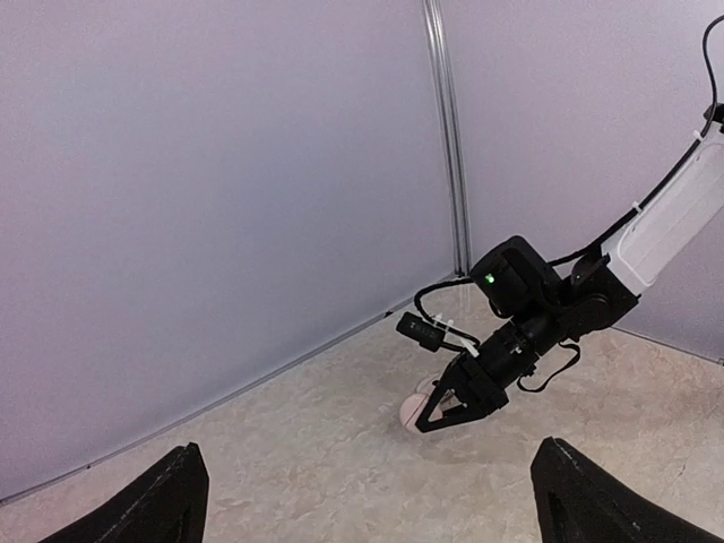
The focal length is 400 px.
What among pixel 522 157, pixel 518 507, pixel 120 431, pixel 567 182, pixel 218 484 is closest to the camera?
pixel 518 507

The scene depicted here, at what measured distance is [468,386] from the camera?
399 mm

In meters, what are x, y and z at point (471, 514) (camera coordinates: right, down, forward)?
(0.120, 0.268, 0.376)

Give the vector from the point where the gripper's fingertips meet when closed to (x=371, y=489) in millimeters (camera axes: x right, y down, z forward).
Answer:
(9, 211, 341)

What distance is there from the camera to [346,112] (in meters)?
0.70

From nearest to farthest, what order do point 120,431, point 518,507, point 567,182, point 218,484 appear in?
point 518,507
point 218,484
point 120,431
point 567,182

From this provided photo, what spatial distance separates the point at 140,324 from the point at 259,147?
340 millimetres

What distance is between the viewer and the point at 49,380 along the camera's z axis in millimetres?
470

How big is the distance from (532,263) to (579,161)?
407 mm

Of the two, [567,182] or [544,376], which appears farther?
[567,182]

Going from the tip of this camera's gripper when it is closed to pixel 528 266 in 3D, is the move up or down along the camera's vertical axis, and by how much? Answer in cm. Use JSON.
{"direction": "up", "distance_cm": 5.7}

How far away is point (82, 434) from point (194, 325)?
0.933ft

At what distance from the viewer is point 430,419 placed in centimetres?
42.7

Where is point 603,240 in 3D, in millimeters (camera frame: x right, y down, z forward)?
(234, -31, 341)

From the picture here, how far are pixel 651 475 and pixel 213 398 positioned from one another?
0.68 metres

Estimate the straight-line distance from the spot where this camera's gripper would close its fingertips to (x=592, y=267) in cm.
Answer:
32.5

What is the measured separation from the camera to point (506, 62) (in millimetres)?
684

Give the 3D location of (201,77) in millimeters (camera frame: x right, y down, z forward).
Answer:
(-246, -298, 528)

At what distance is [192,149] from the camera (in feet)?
1.80

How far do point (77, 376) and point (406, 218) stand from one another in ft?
2.29

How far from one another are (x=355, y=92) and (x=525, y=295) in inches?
20.05

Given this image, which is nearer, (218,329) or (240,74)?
(240,74)

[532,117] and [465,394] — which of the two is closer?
[465,394]

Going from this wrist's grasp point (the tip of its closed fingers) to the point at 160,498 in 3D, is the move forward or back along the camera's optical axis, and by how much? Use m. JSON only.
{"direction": "back", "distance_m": 0.024}

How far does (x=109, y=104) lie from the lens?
455 mm

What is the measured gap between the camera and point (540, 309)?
1.247ft

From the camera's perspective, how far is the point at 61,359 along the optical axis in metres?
0.48
